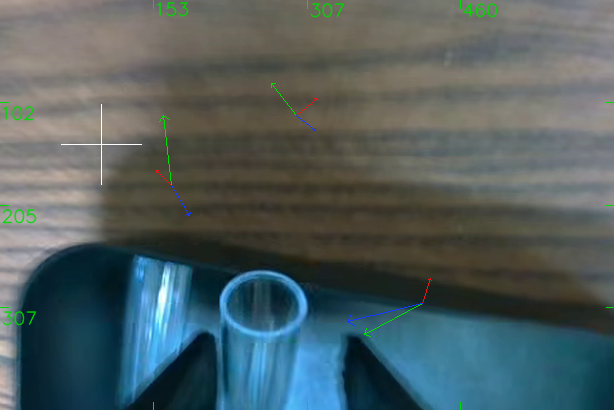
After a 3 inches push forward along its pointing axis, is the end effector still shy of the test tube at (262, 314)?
no
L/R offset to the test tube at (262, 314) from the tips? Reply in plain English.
Estimate: 0.2 inches to the left.
